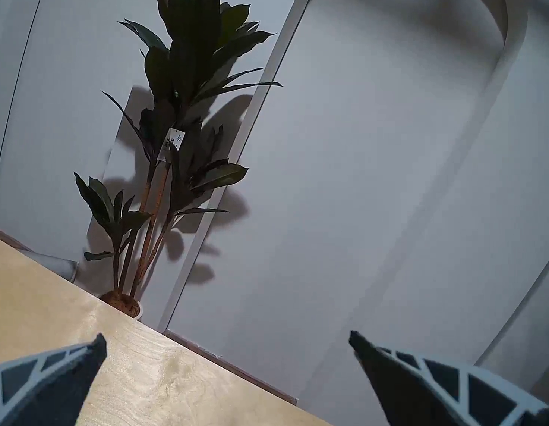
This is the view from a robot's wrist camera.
depth of the spot at pixel column 155, row 118 (feet): 4.0
spatial distance the spot at pixel column 46, row 114 to the spot at pixel column 534, row 87 (feet): 7.1
camera depth of the spot at pixel column 312, row 330 (feet): 5.7
estimated depth of the spot at pixel column 142, row 265 (feet): 4.9
the spot at pixel column 534, row 87/the spot at pixel column 213, row 417 farther from lens: spot at pixel column 534, row 87
depth at the spot at pixel column 46, row 114 (feet): 5.7
estimated 3D distance, the spot at pixel column 264, row 314 to the spot at pixel column 142, row 265 (feet): 2.1
